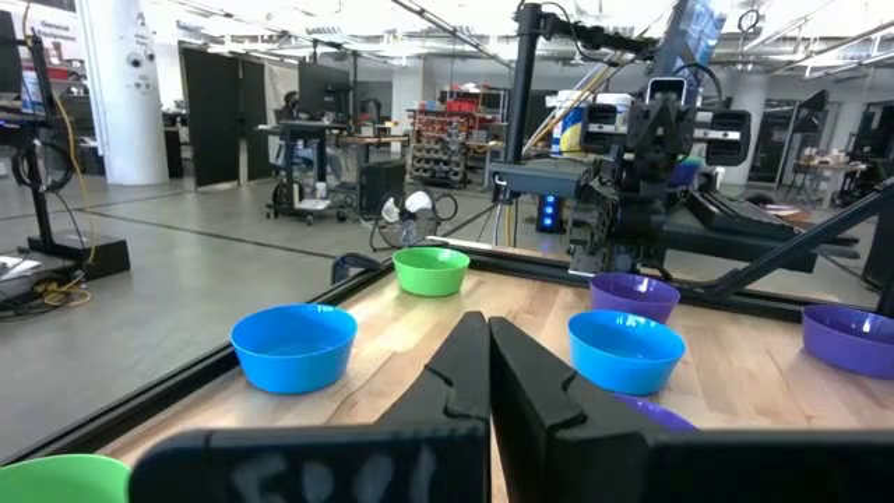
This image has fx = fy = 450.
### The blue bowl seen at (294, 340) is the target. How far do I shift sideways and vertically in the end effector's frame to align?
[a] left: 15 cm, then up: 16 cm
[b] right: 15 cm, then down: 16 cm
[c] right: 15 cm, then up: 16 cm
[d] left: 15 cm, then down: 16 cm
[d] left: 15 cm, then down: 16 cm

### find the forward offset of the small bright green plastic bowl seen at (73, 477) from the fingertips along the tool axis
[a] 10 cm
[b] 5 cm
[a] 10 cm

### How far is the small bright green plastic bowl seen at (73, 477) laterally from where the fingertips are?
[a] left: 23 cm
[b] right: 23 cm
[a] left: 23 cm

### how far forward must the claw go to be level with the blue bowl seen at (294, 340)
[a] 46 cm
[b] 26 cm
[b] 26 cm

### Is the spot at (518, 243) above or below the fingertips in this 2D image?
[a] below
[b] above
[b] above

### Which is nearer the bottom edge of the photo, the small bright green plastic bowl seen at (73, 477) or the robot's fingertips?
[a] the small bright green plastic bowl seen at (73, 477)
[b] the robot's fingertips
[a] the small bright green plastic bowl seen at (73, 477)

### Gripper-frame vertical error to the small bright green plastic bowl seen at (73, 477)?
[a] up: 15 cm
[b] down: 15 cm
[b] down: 15 cm

